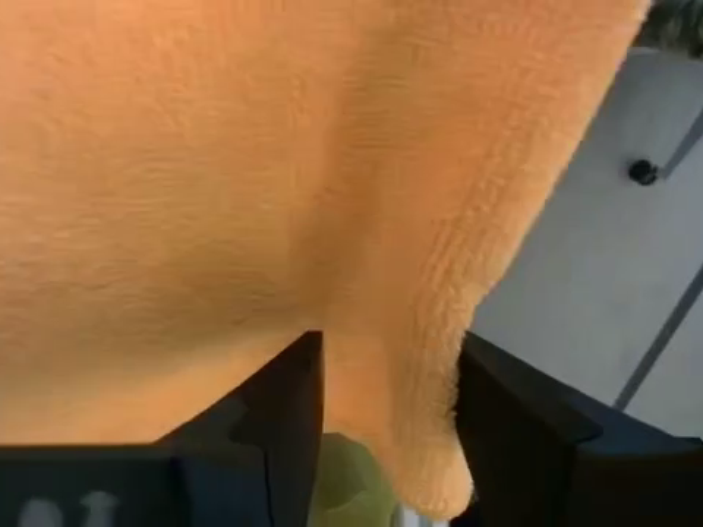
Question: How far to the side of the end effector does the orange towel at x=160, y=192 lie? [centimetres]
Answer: Maybe 5.5 centimetres left.

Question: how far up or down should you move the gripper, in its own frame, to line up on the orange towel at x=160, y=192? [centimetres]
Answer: Go 3.3 centimetres up.

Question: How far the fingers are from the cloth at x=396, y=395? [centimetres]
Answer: Looks like 1.1 centimetres.

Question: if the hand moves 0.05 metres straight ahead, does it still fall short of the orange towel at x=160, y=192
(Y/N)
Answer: N

